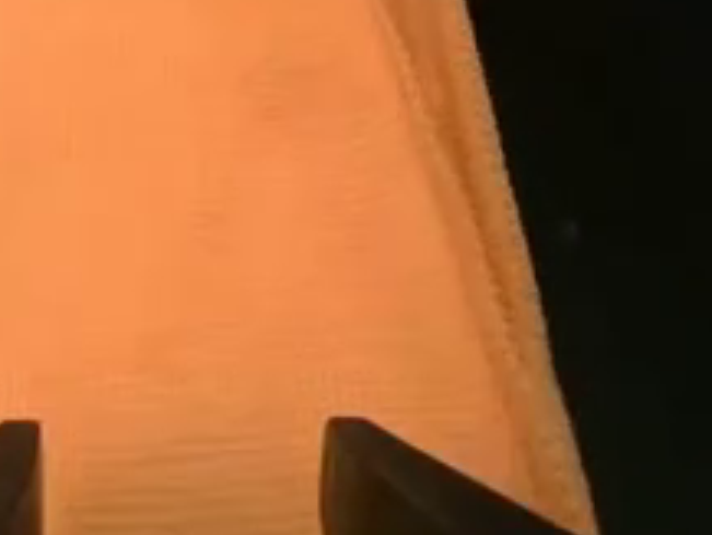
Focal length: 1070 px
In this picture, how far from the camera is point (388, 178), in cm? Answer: 15.7 centimeters
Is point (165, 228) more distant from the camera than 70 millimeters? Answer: yes
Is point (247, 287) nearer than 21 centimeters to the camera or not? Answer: yes
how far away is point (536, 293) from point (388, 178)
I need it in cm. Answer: 2.6 centimeters
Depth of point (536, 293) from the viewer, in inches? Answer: 5.9 inches
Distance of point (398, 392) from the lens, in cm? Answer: 14.0 centimeters
